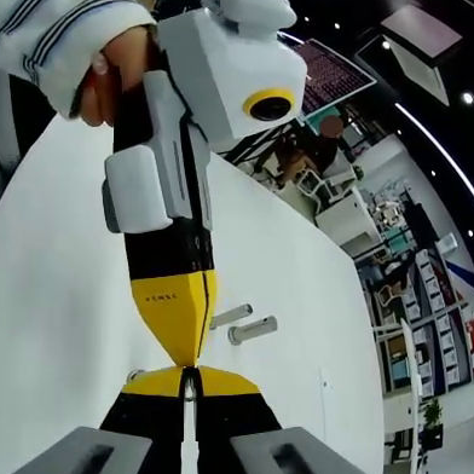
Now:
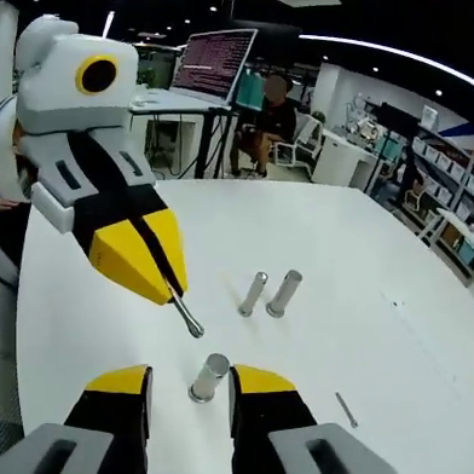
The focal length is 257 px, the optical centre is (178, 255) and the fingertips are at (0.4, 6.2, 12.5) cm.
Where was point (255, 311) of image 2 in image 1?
[218, 328]
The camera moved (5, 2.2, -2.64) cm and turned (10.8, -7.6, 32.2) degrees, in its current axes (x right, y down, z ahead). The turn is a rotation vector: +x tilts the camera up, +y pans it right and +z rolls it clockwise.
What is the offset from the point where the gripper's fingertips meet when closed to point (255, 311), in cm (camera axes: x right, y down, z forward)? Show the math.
Same point in image 1: (218, 328)
Lens distortion: small
Corrected for the turn = (218, 328) rotated by (-10.8, 7.6, -32.2) degrees = (307, 338)
Disparity in x = 307 − 255 = 52 px
Pixels from centre = 307 − 178 = 129 px
Depth = (focal length × move right − pixels from centre × move ahead) / disparity = (257 × 5 − 129 × (-2.64)) / 52 = (1285 − (-340.56)) / 52 = 1625.56 / 52 = 31.3 cm
Right of the camera ≈ 9.9 cm
Down from the camera ≈ 7.2 cm
Offset = (right, down, depth) − fingertips = (9.9, 7.2, 31.3) − (0.4, 6.2, 12.5) = (9.5, 1.0, 18.8) cm
Would closing now pinch that exact spot? no
